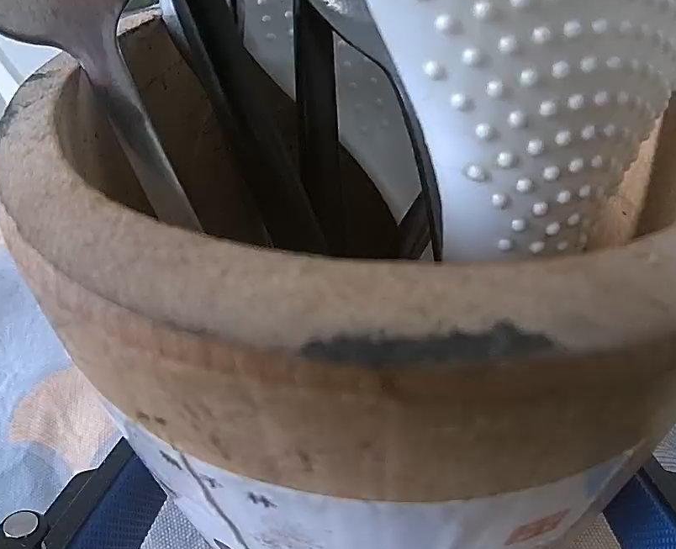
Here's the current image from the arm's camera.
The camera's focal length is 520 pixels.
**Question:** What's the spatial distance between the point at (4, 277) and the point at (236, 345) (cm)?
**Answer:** 24.1

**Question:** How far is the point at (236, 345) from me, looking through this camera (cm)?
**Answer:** 3.0

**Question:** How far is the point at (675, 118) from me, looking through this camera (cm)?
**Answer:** 6.3

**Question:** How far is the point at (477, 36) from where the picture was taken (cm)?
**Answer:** 4.5

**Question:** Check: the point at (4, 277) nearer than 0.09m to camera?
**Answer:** no

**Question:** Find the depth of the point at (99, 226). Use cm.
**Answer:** 3.6

